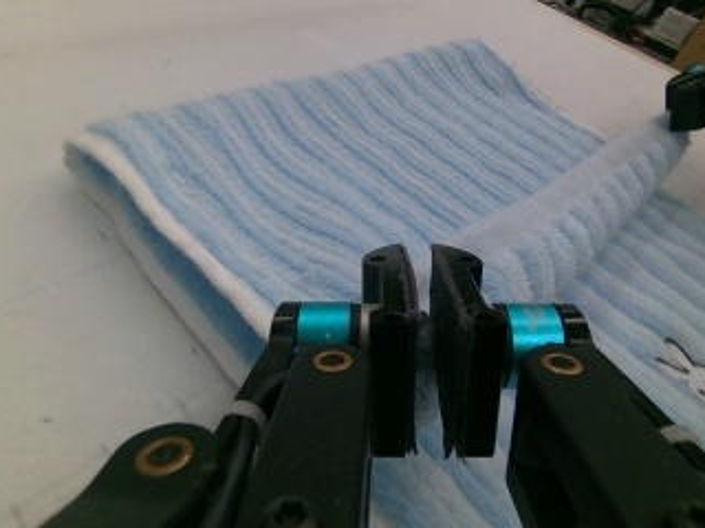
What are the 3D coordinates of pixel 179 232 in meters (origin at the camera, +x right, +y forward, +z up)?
(-0.051, 0.143, 0.009)

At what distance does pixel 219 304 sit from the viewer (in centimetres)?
14.1

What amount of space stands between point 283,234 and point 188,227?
0.034 meters

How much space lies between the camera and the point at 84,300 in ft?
0.483

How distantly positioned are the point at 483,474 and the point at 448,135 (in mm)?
186

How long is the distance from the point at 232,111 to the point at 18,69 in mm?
99

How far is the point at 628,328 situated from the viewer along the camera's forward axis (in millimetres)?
188

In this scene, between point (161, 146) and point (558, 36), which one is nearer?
point (161, 146)

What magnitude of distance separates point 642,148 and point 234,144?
7.76 inches

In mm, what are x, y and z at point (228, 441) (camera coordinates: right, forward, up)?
(-16, 61, -23)

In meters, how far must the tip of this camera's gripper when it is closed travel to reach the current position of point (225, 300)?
0.055

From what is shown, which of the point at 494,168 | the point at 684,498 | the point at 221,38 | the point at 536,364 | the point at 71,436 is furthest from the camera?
the point at 221,38

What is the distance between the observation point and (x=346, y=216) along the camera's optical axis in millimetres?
197

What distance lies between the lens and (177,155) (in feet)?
0.642

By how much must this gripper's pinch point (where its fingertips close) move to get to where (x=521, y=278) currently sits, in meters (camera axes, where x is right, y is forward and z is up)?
(0.046, 0.055, 0.002)

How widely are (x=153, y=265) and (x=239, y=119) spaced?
0.304 ft

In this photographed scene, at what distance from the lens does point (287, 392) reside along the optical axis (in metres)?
0.065

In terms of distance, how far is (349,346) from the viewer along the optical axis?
0.242 ft

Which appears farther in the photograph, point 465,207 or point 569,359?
point 465,207

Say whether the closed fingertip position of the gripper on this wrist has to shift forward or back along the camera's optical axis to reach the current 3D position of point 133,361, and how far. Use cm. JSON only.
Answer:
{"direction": "forward", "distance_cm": 2.4}

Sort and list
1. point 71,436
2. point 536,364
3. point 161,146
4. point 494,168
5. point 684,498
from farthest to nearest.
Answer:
1. point 494,168
2. point 161,146
3. point 71,436
4. point 536,364
5. point 684,498

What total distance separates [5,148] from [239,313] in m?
0.127

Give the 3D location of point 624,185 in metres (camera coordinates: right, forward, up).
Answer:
(0.125, 0.214, 0.036)

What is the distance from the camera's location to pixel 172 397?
5.21 inches

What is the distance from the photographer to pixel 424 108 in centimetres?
26.5

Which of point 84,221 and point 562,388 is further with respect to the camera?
point 84,221

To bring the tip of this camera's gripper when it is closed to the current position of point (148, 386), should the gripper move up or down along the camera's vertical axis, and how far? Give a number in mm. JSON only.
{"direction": "down", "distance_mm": 26}
